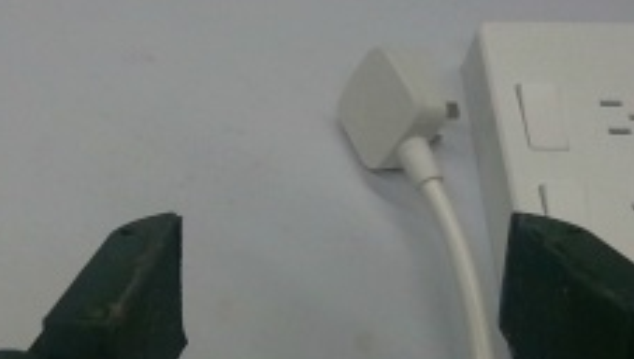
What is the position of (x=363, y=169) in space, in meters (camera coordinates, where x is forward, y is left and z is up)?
(0.239, -0.018, 0.004)

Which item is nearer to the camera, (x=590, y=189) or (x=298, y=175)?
(x=590, y=189)

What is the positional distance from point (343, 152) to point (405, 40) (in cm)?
7.1

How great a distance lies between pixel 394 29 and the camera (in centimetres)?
28.5

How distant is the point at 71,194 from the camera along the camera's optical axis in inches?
8.92

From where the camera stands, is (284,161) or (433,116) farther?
(284,161)

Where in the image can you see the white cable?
(464,276)

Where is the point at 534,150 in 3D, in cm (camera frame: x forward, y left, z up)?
(21.7, -7.5, 1.0)

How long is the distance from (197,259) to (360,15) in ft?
0.471

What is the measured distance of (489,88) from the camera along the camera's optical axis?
0.773 feet

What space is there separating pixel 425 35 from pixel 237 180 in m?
0.115

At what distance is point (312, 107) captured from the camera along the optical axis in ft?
0.840

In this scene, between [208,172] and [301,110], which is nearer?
[208,172]

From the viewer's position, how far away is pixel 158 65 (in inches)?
10.48

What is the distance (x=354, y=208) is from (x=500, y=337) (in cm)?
6.9

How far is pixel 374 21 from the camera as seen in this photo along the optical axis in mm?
288

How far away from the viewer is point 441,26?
11.33 inches

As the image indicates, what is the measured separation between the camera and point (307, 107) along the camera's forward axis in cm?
25.6
